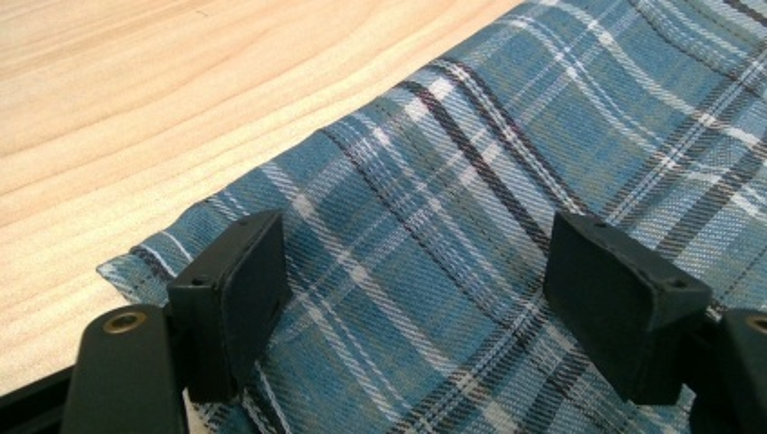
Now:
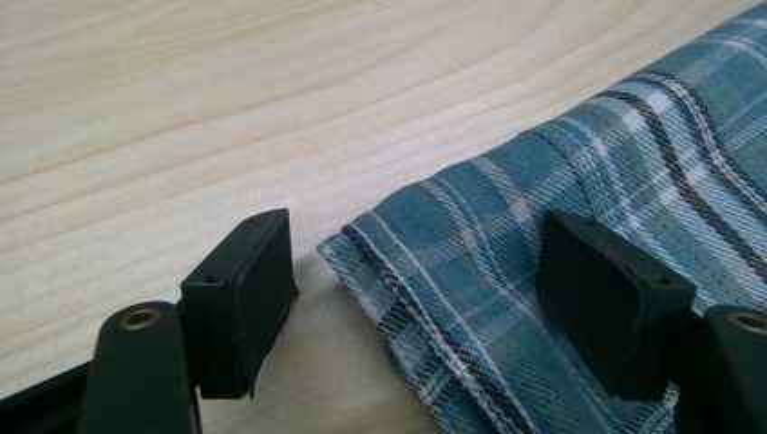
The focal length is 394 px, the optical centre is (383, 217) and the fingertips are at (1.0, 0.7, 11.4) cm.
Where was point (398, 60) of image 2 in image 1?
[218, 70]
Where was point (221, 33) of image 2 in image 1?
[22, 58]
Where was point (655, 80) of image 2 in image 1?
[441, 66]
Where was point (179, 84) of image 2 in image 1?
out of view
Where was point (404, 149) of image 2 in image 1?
[218, 163]
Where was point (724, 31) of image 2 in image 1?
[513, 12]
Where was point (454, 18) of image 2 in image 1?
[280, 20]
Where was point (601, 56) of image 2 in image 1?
[425, 46]
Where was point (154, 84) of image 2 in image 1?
out of view
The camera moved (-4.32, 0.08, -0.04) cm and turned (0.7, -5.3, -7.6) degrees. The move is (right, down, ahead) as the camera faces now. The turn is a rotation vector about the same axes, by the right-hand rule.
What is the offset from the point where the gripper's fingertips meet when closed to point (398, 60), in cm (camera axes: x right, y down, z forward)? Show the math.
In image 1: (218, 70)
Lens distortion: small
Corrected for the turn = (218, 70) rotated by (-0.7, 5.3, 7.6) degrees = (279, 62)
Parallax in x = 279 − 398 = -119 px
Pixels from centre = 279 − 383 = -104 px
Depth = (focal length × move right − pixels from centre × move ahead) ÷ parallax = (394 × (-4.32) − (-104) × (-0.04)) ÷ (-119) = (-1702.08 − 4.16) ÷ (-119) = -1706.24 ÷ (-119) = 14.3 cm
Right of the camera = (x − centre x) × depth ÷ focal length = (398 − 383) × 14.3 ÷ 394 = 0.5 cm
Down from the camera = (y − centre y) × depth ÷ focal length = (60 − 217) × 14.3 ÷ 394 = -5.7 cm
From the fingertips = (right, down, depth) − fingertips = (0.5, -5.7, 14.3) − (1.0, 0.7, 11.4) = (-0.5, -6.4, 2.9) cm
Between the fingers? no
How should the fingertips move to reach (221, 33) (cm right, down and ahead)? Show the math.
In image 1: (22, 58)
Lens distortion: small
Corrected for the turn = (22, 58) rotated by (-0.7, 5.3, 7.6) degrees = (107, 34)
Parallax in x = 107 − 221 = -114 px
Pixels from centre = 107 − 383 = -276 px
Depth = (focal length × move right − pixels from centre × move ahead) ÷ parallax = (394 × (-4.32) − (-276) × (-0.04)) ÷ (-114) = (-1702.08 − 11.04) ÷ (-114) = -1713.12 ÷ (-114) = 15.0 cm
Right of the camera = (x − centre x) × depth ÷ focal length = (221 − 383) × 15.0 ÷ 394 = -6.2 cm
Down from the camera = (y − centre y) × depth ÷ focal length = (33 − 217) × 15.0 ÷ 394 = -7.0 cm
From the fingertips = (right, down, depth) − fingertips = (-6.2, -7.0, 15.0) − (1.0, 0.7, 11.4) = (-7.2, -7.7, 3.6) cm
Between the fingers? no
